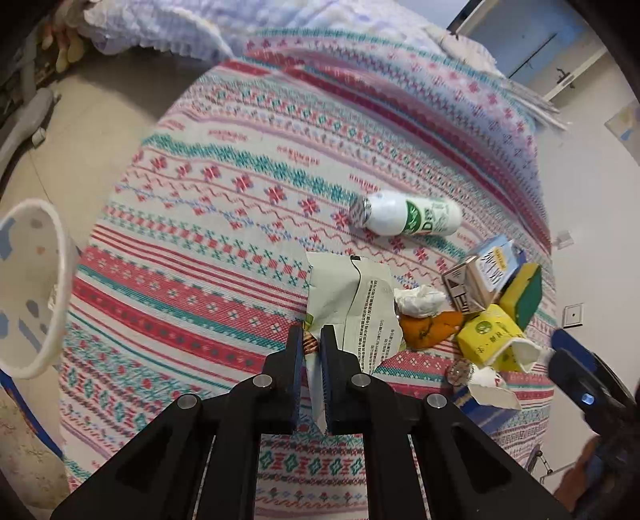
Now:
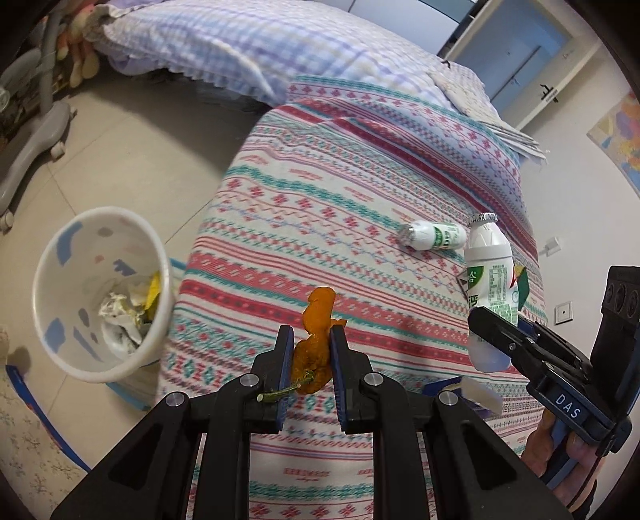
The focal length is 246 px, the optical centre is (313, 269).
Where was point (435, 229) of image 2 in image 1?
[408, 205]
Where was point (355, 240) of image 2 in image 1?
[278, 220]
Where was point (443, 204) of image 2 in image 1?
[433, 173]
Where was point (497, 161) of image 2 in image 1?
[507, 122]
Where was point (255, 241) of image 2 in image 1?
[141, 227]
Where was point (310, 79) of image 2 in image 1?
[269, 32]
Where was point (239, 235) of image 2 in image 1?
[126, 221]
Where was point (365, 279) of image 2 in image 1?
[281, 279]
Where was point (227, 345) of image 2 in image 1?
[102, 356]
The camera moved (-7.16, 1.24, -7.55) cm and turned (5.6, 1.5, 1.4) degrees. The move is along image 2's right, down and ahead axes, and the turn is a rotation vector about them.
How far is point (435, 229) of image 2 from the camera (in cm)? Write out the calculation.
In image 1: (408, 205)
Lens distortion: too large to triangulate
Depth by eye ≈ 24.5 cm
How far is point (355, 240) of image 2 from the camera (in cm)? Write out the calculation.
In image 1: (278, 220)
Lens distortion: small
Corrected for the turn = (278, 220) rotated by (-5.6, -1.5, -1.4) degrees = (271, 245)
Parallax in x = 271 - 355 = -84 px
Pixels from centre = 271 - 313 = -42 px
Depth = (focal length · move right - pixels from centre · move ahead) / parallax = (246 · (-7.16) - (-42) · (-7.55)) / (-84) = (-1761.36 - 317.1) / (-84) = -2078.46 / (-84) = 24.7 cm
